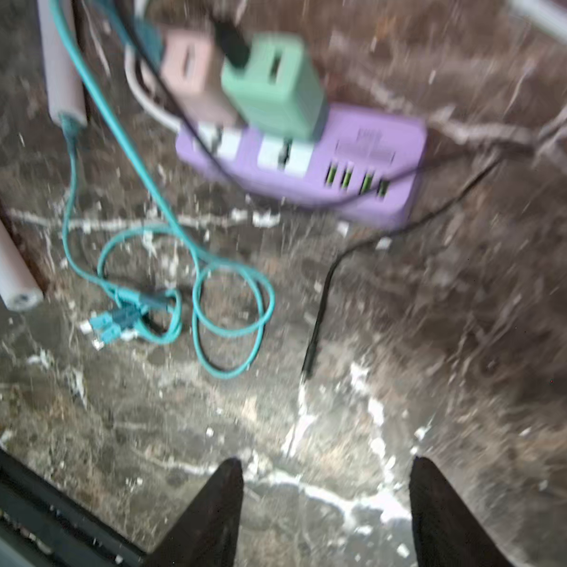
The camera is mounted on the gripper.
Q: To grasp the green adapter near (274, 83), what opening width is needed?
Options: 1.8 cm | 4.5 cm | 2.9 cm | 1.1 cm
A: 4.5 cm
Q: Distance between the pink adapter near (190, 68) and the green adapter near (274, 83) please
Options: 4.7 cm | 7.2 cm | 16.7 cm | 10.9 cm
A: 4.7 cm
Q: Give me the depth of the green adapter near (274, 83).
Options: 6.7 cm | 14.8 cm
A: 14.8 cm
